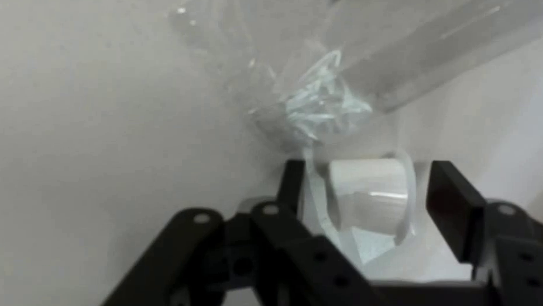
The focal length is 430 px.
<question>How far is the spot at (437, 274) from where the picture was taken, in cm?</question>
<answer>24.1 centimetres</answer>
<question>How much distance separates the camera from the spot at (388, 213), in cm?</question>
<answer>15.6 centimetres</answer>
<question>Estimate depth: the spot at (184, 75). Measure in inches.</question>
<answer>5.1 inches</answer>
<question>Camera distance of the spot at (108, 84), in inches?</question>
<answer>5.0 inches</answer>
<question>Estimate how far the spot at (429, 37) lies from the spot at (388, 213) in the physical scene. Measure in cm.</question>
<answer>6.4 centimetres</answer>
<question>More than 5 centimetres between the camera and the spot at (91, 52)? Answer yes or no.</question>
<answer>yes</answer>
